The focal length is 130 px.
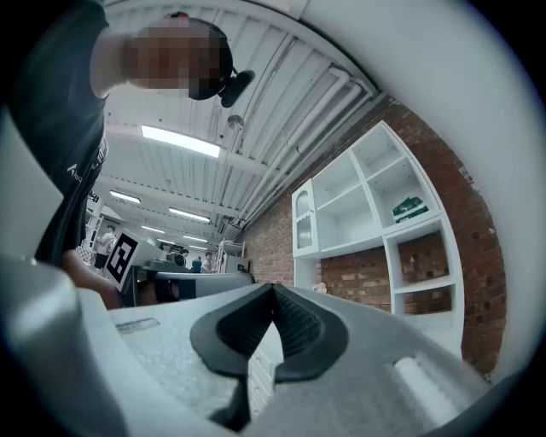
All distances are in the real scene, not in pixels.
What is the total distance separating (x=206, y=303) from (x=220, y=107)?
2117 mm

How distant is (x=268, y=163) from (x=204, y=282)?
2.382 meters

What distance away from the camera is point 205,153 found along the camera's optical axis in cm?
155.6

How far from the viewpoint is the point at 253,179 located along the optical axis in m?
2.617

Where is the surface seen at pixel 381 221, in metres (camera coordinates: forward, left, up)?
(0.538, -0.542, -0.023)

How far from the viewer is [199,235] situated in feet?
15.704

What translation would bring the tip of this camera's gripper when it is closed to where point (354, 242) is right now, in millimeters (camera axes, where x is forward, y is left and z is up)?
(529, -450, -90)

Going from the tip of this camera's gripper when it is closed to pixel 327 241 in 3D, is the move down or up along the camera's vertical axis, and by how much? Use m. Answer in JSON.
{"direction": "down", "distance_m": 0.135}

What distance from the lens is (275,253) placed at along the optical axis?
2073 mm

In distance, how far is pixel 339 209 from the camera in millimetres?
946

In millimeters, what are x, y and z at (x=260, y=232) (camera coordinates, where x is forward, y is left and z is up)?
(2868, 300, -355)

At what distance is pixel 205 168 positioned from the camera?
235.2 centimetres

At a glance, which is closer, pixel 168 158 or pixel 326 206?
pixel 326 206

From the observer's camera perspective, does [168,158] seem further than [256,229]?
No

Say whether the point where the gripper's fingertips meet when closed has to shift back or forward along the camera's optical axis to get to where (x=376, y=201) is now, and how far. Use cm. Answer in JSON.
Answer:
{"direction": "forward", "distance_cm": 49.7}

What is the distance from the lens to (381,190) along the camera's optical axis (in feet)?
2.269

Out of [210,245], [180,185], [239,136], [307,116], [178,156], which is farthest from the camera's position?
[210,245]

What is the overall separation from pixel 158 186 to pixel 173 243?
3532 millimetres

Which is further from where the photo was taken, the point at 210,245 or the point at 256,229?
the point at 210,245

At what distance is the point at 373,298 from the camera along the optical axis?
2.169 feet

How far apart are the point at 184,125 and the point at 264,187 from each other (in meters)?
1.741

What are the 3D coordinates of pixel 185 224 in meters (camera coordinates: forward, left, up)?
(4.347, 3.364, -0.275)

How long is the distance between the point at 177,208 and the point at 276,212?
3.292 metres

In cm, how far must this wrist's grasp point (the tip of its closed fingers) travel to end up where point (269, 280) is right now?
213.9

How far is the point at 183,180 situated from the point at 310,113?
2.966 m

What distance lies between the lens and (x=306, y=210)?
3.617ft

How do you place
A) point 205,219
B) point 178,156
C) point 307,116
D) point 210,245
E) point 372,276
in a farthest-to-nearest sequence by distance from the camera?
point 210,245 → point 205,219 → point 178,156 → point 307,116 → point 372,276
